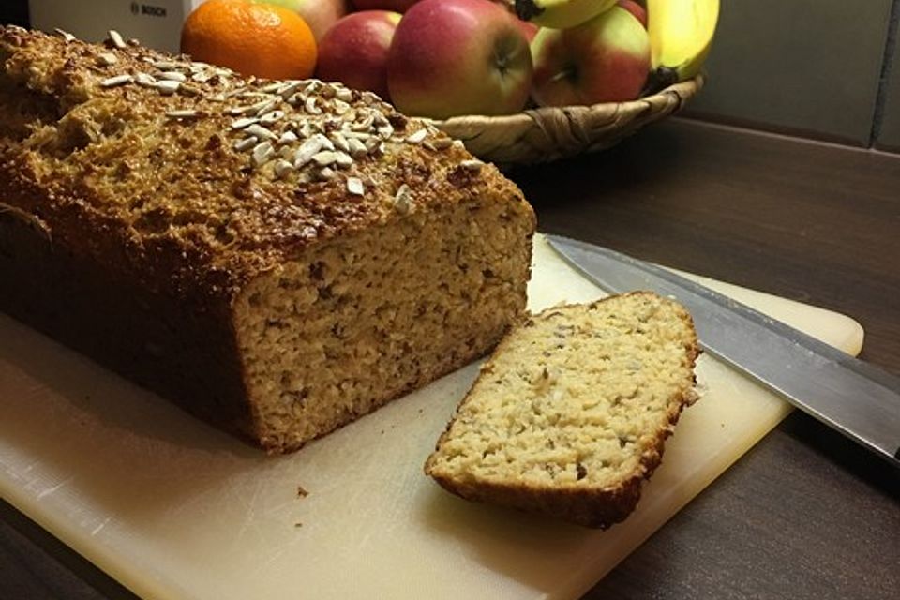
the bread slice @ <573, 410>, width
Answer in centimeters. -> My estimate is 8.6 cm.
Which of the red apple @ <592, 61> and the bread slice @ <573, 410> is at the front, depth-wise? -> The bread slice is closer.
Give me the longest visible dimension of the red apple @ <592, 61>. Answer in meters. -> I'd say 0.068 m.
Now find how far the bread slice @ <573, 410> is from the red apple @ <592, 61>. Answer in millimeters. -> Around 303 mm, point to point.
